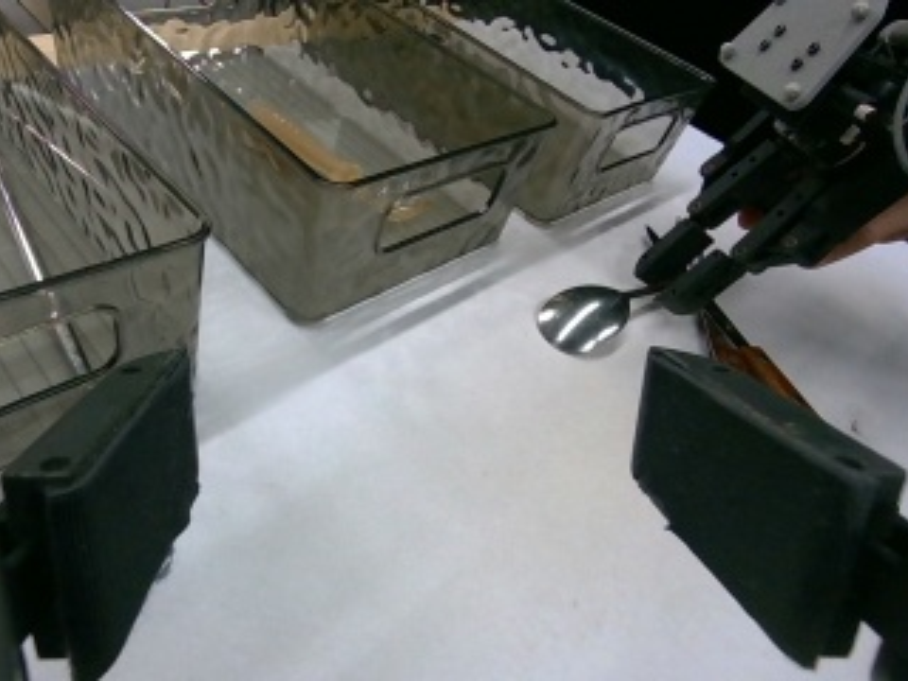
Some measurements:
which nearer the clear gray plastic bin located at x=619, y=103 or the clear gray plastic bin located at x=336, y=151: The clear gray plastic bin located at x=336, y=151
